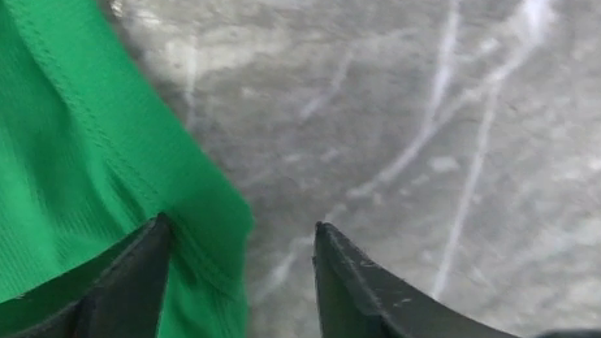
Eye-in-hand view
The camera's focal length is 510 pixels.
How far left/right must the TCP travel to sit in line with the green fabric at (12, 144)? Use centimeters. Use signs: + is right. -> -6.3
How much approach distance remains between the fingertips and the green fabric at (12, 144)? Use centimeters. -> 1.3
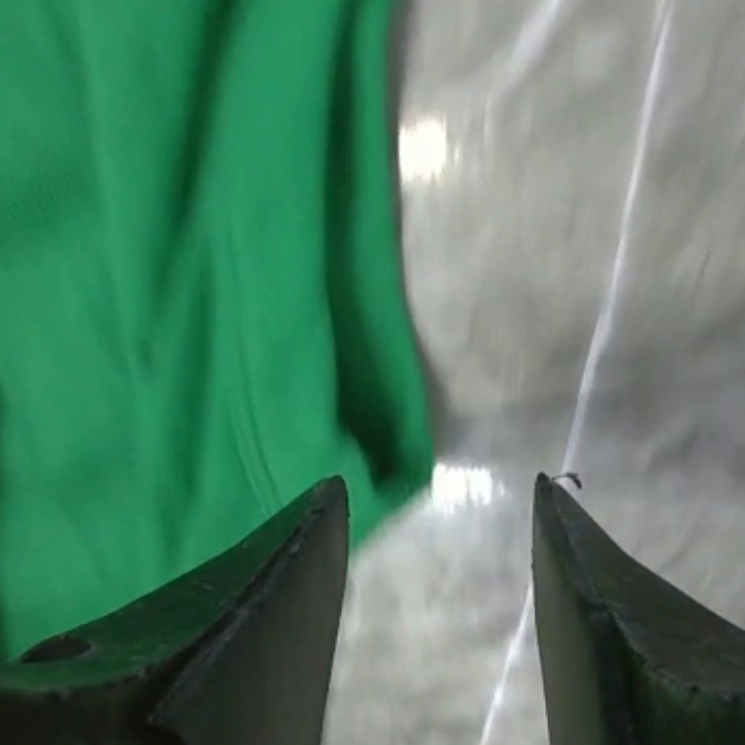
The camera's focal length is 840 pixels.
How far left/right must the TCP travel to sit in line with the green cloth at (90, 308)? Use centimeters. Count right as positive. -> -8.1
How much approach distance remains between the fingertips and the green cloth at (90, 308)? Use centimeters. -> 5.5
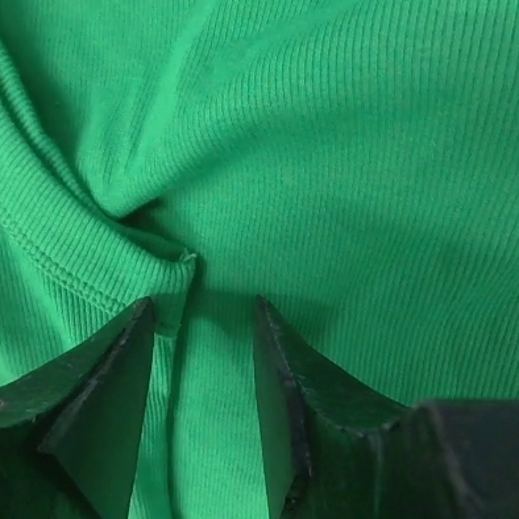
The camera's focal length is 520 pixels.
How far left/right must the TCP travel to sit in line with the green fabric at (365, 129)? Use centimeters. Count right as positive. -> 3.7
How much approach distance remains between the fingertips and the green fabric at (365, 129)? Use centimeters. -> 1.2
